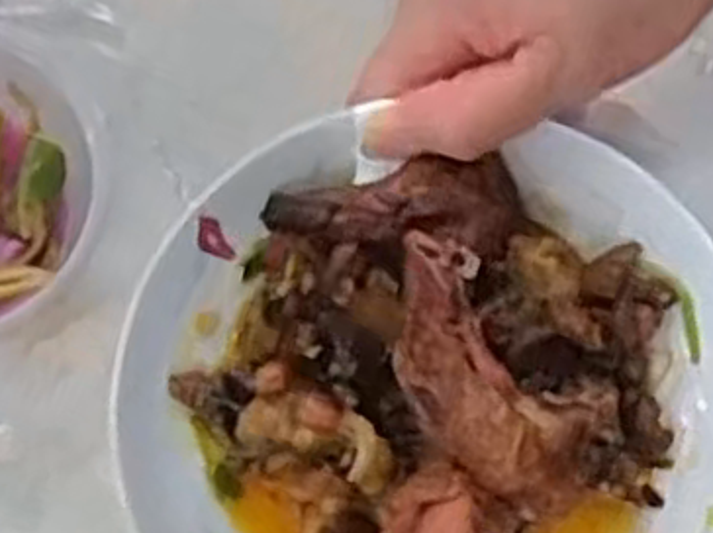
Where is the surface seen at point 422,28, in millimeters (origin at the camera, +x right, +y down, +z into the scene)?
(17, -62, 348)

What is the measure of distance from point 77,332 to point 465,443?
190mm

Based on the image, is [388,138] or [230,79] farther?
[230,79]

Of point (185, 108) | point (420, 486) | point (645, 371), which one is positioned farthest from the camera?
point (185, 108)

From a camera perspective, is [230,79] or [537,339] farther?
[230,79]

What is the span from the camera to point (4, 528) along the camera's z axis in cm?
45.2

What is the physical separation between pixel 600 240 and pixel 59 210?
0.20m

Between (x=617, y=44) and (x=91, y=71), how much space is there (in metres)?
0.23

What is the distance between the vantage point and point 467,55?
13.59 inches

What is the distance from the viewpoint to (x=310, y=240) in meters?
0.36

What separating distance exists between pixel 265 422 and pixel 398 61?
0.10 metres

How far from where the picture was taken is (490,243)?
0.35 meters

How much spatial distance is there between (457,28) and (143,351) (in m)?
0.12

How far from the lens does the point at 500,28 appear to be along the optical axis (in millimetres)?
339

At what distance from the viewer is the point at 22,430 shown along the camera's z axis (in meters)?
0.46

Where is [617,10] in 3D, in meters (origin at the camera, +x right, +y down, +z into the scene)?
(0.065, -0.064, 0.336)

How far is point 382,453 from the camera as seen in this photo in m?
0.34

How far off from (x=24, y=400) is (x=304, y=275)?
151 millimetres

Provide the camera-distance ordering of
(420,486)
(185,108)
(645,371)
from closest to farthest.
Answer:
(420,486), (645,371), (185,108)

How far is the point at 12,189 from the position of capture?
1.518ft

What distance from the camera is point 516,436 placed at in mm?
318

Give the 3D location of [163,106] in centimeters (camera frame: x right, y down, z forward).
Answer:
(-7.2, -6.0, 49.3)

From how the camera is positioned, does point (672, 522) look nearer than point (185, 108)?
Yes
